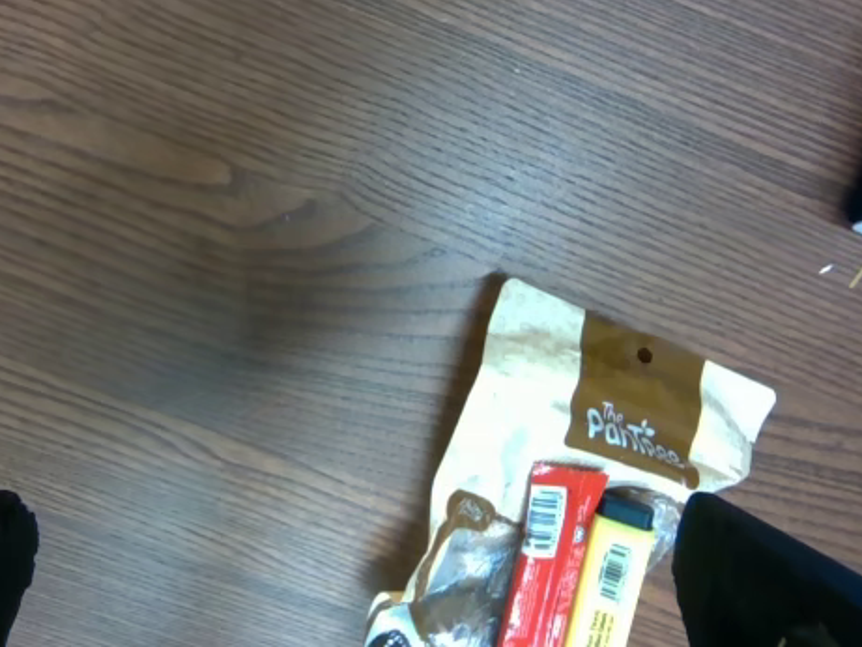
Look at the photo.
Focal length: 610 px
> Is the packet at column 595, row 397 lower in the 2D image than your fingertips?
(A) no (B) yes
(A)
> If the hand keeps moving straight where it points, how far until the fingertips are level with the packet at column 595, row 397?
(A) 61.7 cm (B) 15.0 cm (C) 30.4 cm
(B)
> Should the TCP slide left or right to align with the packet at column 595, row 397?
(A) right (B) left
(A)
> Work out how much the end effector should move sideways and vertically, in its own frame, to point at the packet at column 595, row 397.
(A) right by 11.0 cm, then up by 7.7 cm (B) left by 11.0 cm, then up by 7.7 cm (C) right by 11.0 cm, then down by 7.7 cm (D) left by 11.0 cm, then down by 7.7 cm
(C)
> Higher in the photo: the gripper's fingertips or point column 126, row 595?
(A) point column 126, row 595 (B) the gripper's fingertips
(B)
